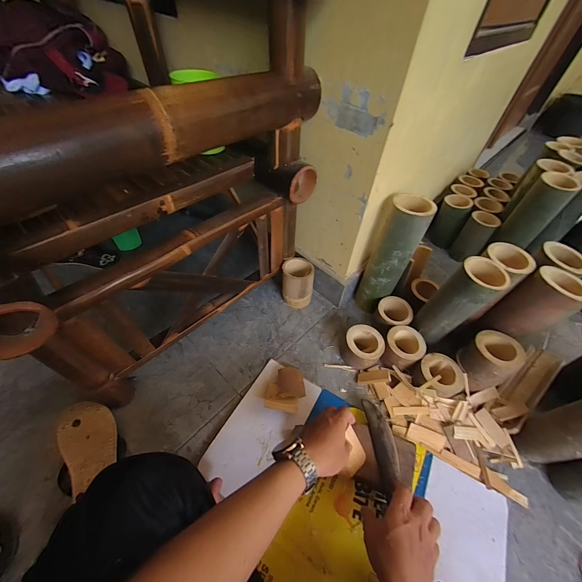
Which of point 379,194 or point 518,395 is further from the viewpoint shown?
point 518,395

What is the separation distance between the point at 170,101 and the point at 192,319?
41.5 cm

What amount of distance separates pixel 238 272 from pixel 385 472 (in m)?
0.664

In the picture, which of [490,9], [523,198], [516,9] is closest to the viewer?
[490,9]

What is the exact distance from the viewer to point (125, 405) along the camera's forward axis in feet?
1.904

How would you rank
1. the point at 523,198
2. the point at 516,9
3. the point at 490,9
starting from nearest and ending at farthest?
the point at 490,9 < the point at 516,9 < the point at 523,198

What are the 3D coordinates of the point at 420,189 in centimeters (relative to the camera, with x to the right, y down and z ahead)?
(37.6, -29.6, 76.8)

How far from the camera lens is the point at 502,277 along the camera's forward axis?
50.7 centimetres

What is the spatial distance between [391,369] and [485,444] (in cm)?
22.8

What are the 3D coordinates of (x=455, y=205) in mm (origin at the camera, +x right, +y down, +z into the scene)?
(557, -288, 892)

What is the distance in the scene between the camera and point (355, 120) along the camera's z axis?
466 mm

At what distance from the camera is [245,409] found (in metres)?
0.569

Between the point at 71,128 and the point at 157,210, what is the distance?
192 millimetres

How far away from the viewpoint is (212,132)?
37.6 cm

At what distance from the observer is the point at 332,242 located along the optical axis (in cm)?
67.1

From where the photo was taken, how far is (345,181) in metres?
0.544

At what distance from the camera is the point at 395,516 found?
1.277 ft

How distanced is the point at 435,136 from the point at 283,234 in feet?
1.381

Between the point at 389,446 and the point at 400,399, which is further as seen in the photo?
the point at 400,399

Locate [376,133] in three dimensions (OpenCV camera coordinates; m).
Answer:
(0.145, -0.269, 0.450)

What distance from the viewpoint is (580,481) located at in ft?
1.619

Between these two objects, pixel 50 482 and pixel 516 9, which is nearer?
pixel 50 482

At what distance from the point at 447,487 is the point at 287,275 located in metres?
0.556
